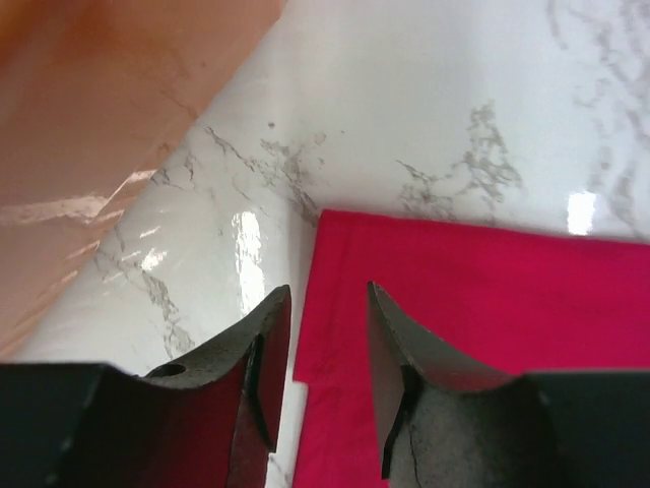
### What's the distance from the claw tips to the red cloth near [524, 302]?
approximately 0.136 metres

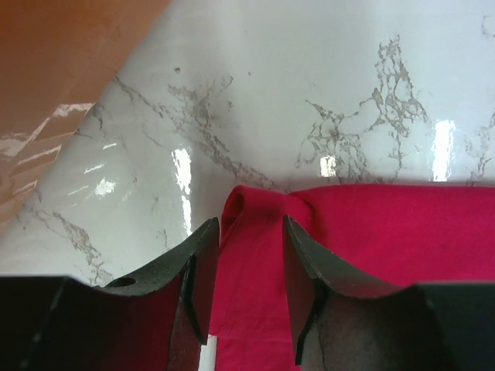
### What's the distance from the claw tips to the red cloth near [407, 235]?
approximately 0.096 metres

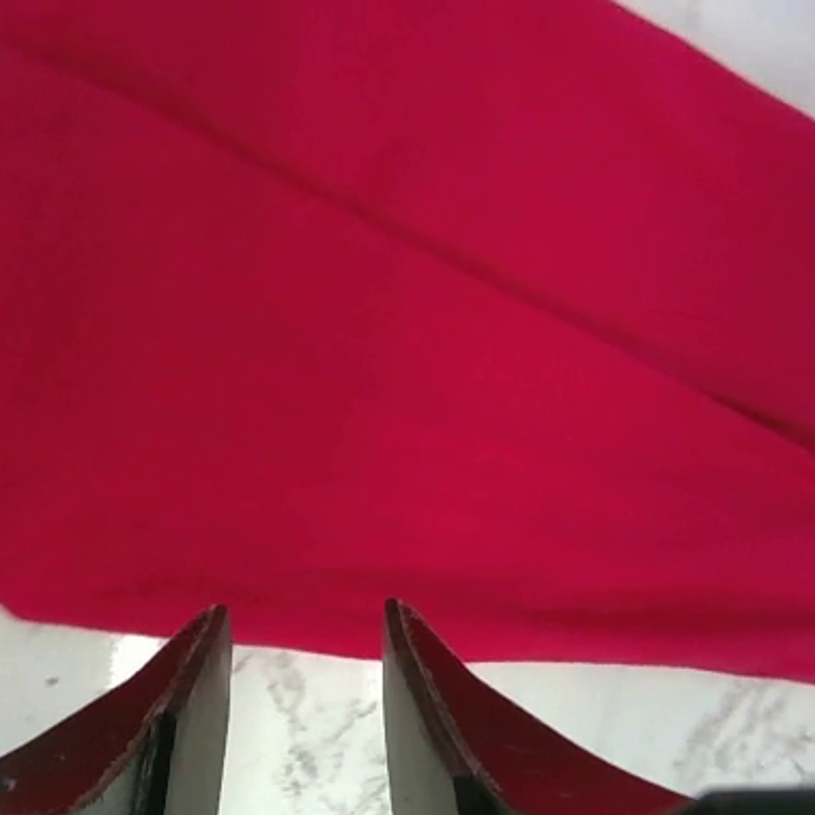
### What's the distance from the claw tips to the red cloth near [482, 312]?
approximately 0.145 metres

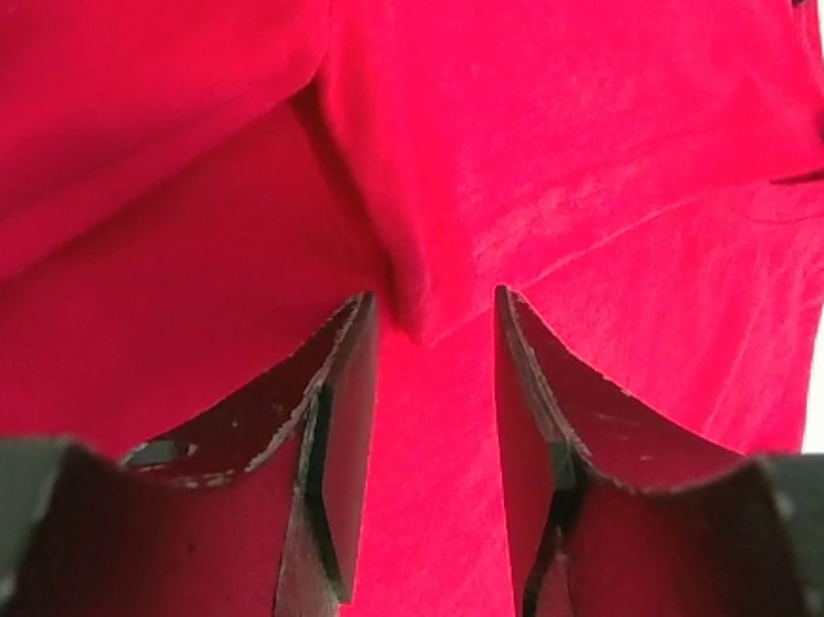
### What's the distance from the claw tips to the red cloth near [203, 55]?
approximately 0.066 metres

